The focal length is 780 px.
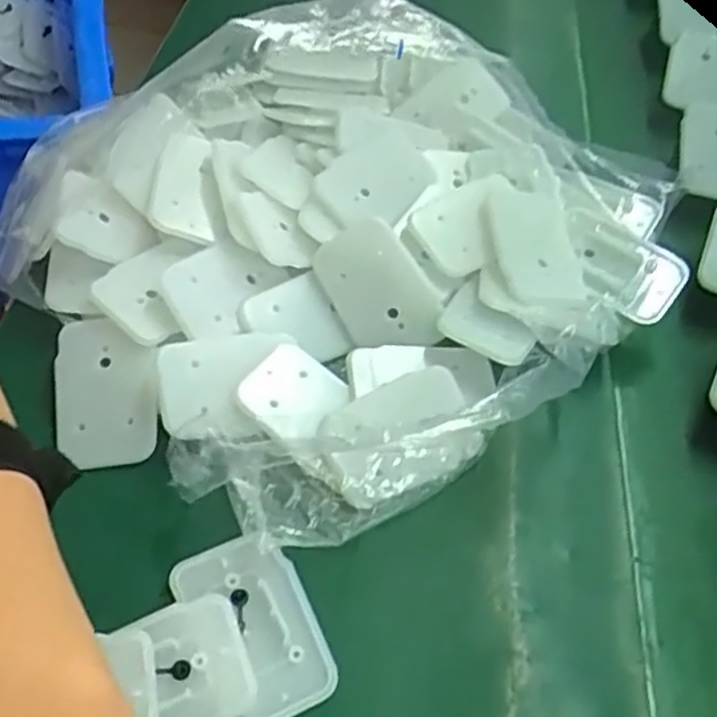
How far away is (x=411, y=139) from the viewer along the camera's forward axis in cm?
42.0

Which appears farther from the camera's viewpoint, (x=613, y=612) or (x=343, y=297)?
(x=343, y=297)

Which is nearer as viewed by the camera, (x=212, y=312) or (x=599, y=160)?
(x=212, y=312)

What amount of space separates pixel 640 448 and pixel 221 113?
0.280 metres

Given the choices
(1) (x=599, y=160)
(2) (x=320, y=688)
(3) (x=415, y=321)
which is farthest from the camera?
(1) (x=599, y=160)

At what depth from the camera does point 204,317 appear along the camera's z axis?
34.7cm

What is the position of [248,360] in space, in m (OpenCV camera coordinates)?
(-0.048, 0.001, 0.336)

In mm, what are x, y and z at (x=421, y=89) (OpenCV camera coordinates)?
(35, -149, 433)

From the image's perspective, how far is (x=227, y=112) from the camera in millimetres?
432

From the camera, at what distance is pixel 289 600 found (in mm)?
289

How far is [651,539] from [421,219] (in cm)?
17.8

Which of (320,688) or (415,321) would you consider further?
(415,321)

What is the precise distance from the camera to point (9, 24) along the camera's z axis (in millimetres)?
635

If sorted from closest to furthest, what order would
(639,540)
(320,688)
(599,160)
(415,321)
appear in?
(320,688) < (639,540) < (415,321) < (599,160)

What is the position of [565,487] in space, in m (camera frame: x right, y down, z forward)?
(0.087, 0.054, 0.331)

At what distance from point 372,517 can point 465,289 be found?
121 mm

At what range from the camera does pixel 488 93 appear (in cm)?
42.8

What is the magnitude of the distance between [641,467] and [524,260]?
108mm

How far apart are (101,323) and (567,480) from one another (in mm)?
216

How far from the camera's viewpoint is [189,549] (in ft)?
0.989

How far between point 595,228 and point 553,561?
169 millimetres

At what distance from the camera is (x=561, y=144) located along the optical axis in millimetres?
431

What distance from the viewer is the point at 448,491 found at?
0.324 metres
